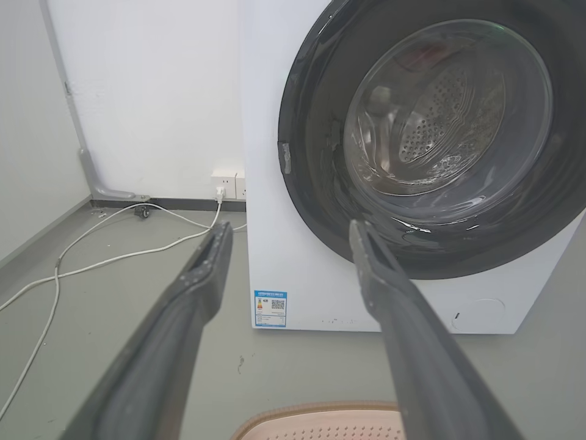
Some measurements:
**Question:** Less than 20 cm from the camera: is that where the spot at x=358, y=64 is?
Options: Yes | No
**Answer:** No

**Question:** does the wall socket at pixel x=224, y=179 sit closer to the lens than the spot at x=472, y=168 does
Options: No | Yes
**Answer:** No

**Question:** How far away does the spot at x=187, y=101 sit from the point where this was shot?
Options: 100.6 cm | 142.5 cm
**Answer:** 100.6 cm

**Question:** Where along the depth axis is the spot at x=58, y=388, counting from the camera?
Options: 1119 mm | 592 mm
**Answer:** 592 mm

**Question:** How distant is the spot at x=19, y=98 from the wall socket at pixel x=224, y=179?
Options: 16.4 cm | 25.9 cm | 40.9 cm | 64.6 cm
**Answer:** 64.6 cm

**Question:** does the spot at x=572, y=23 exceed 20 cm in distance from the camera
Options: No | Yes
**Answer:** Yes

